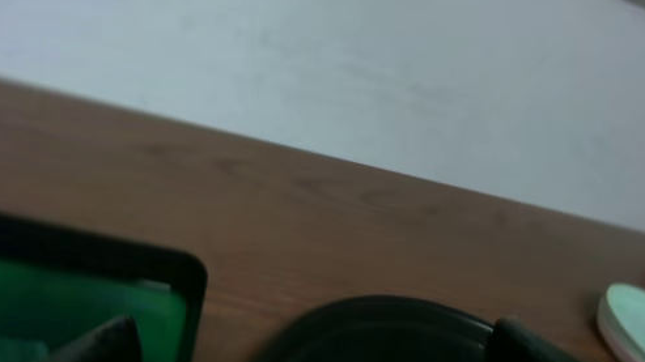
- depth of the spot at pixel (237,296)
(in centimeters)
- 35.6 centimeters.
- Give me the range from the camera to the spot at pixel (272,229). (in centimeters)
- 45.3 centimeters.
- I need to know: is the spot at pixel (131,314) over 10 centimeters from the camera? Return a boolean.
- True
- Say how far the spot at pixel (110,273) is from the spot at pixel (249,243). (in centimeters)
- 13.8 centimeters.
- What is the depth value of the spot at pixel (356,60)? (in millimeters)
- 590 millimeters.
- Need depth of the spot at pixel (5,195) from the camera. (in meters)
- 0.358 meters.
